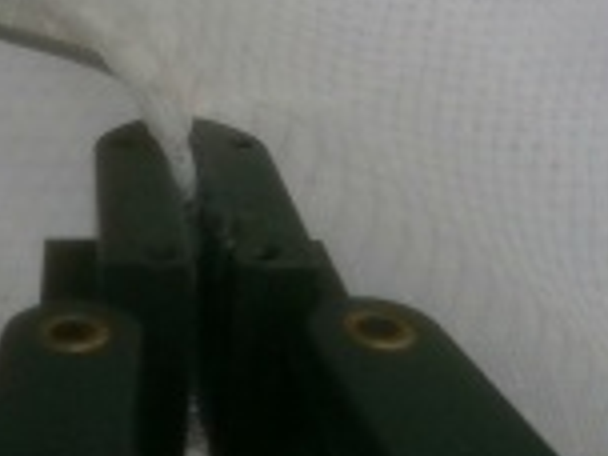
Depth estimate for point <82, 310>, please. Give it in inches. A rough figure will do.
About 3 inches
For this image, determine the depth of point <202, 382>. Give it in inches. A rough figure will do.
About 3 inches
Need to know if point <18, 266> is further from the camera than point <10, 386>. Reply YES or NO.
YES
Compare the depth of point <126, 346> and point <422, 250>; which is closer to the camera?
Point <126, 346>
